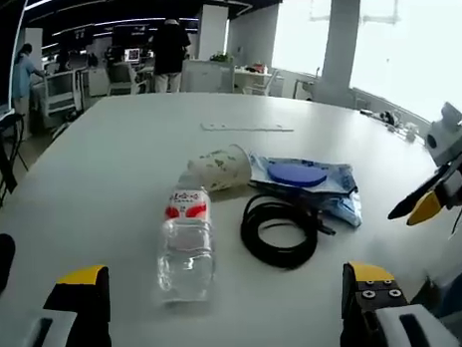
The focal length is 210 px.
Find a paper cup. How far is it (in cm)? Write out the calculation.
Pixel: (220, 170)
Edges: (214, 151), (227, 187)
Span in the image = √((227 - 214)² + (187 - 151)²) = 38 px
True span ≈ 5.8 cm
Distance = focal length × true span / span in the image = 210 × 5.8 / 38 = 32.1 cm
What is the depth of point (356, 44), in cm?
206.4
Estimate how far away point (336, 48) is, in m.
2.433
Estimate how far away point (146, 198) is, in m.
0.302
